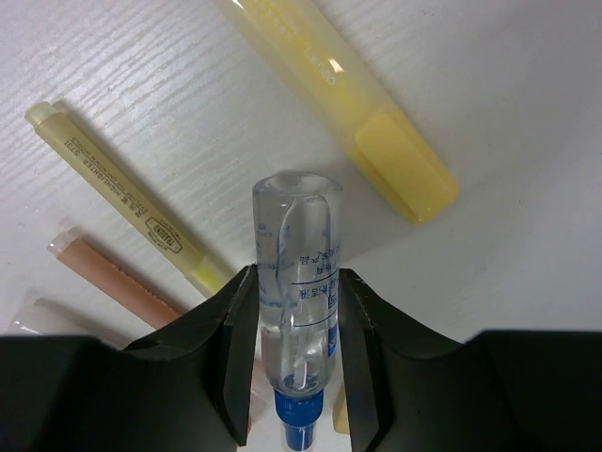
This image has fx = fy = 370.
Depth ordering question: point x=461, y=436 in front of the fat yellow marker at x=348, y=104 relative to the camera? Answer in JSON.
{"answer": true}
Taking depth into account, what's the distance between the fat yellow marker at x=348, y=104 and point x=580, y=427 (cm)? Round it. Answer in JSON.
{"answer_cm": 11}
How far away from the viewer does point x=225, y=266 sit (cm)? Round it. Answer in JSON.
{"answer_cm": 16}
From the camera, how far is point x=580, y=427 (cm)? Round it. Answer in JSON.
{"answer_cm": 3}
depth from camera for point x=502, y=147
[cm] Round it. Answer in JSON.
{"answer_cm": 14}
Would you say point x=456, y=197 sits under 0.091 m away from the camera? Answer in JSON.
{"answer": false}
